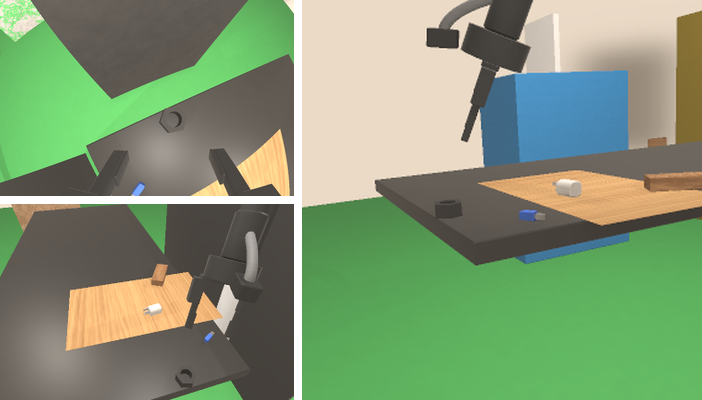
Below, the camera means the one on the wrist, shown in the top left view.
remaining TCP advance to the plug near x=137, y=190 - 6.0 cm.
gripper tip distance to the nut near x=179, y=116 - 12.2 cm.
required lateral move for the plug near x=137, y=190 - Left.
